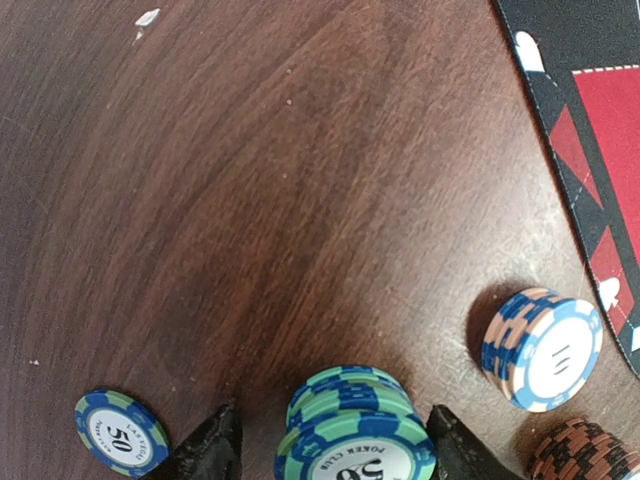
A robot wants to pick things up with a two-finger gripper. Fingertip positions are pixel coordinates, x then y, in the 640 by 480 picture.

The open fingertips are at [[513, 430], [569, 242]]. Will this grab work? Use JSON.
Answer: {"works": true}

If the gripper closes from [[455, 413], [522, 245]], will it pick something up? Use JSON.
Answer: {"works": false, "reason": "slips"}

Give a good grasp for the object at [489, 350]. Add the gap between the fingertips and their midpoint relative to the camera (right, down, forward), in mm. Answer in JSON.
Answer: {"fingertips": [[486, 419], [580, 265]], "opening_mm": 64, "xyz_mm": [72, 33, 99]}

